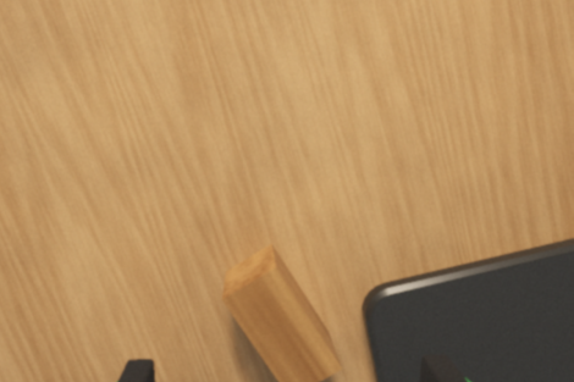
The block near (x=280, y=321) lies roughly 1.7 cm from the fingertips.
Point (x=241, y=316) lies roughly 2.2 cm from the fingertips.
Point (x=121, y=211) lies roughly 7.6 cm from the fingertips.
